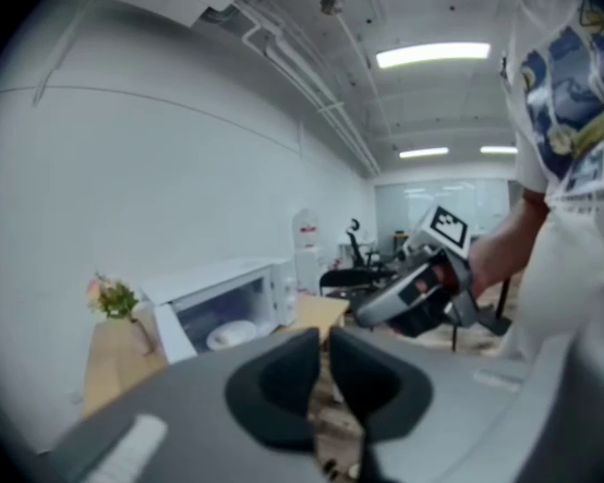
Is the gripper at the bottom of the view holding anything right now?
No, it looks empty

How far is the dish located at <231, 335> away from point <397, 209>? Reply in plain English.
It comes to 5.49 meters.

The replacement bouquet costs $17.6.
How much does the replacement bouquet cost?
The replacement bouquet costs $17.6.

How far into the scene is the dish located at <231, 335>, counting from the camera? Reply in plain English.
It's about 0.44 meters away.

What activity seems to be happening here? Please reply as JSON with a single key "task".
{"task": "putting a white dish into a microwave or taking it out"}

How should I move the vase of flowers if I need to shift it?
Keep it upright and grip it gently

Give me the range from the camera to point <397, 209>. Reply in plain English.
It's 4.68 meters away.

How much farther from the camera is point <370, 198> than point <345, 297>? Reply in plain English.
3.62 meters.

